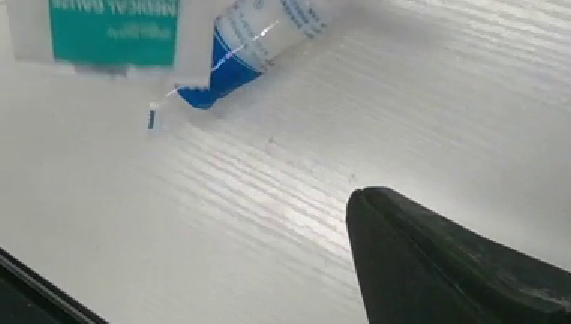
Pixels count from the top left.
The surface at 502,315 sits 90 mm from the camera.
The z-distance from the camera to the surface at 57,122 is 370 mm.
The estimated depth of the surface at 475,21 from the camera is 287 mm.
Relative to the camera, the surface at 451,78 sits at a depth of 292 mm.
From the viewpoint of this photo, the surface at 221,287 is 338 mm away.
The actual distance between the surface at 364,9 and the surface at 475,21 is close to 47 mm.
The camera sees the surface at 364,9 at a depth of 303 mm.
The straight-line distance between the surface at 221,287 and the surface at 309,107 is 104 mm.
